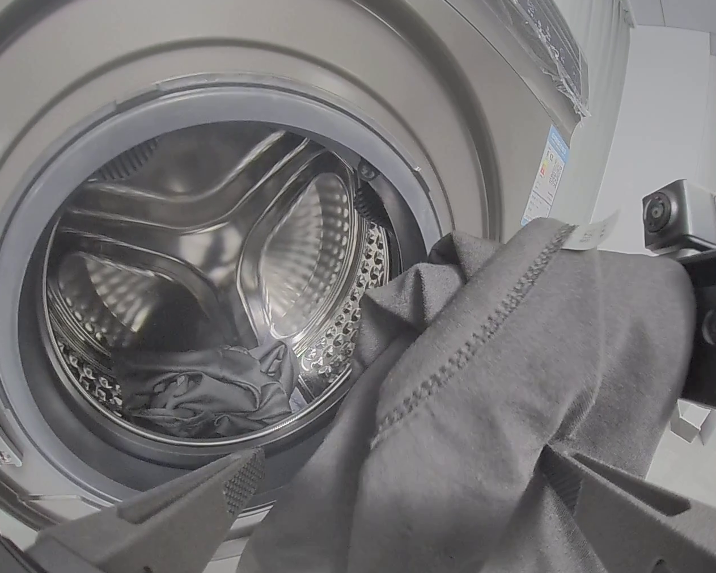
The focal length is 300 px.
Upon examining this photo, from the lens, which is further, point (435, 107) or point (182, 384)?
point (182, 384)

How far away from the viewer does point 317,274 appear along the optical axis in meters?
0.55

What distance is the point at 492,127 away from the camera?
203mm

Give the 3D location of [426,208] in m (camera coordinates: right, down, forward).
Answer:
(0.048, -0.057, 0.205)

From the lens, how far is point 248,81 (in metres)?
0.12

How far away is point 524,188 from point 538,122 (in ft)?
0.22

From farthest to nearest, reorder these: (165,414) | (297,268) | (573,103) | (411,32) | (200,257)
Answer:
(297,268) > (200,257) > (165,414) > (573,103) > (411,32)

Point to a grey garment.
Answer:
(488, 412)

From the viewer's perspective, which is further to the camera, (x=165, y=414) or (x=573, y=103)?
(x=165, y=414)

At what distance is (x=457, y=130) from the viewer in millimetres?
193

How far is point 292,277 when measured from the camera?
50.9 centimetres

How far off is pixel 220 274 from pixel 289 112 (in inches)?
12.94

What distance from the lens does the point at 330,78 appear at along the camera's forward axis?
141 millimetres

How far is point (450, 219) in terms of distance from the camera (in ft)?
0.76

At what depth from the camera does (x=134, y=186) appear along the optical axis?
12.82 inches

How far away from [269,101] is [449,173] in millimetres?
136

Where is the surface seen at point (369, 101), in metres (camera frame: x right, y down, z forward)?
(0.005, -0.108, 0.157)

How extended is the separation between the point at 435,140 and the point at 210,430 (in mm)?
350
